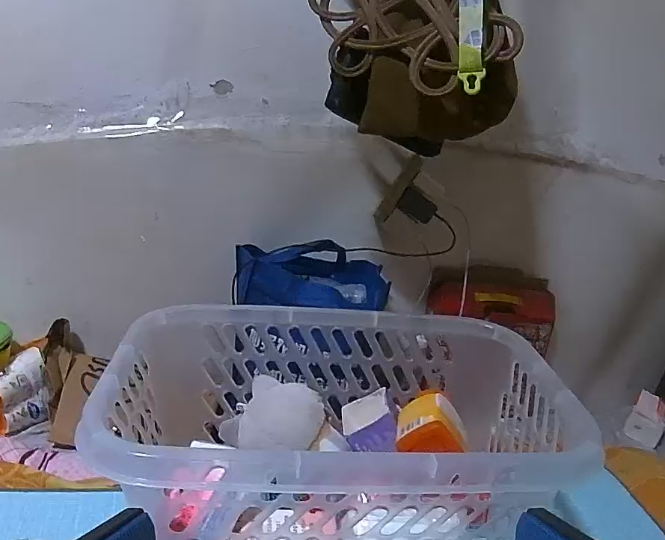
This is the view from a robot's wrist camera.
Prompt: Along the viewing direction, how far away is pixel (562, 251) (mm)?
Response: roughly 1086 mm

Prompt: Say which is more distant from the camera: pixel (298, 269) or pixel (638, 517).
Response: pixel (298, 269)

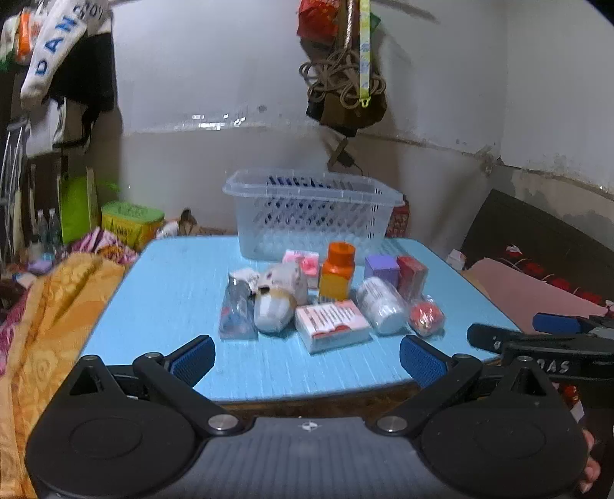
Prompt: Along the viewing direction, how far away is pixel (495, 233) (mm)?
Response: roughly 1122 mm

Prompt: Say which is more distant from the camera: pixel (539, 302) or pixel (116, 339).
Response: pixel (539, 302)

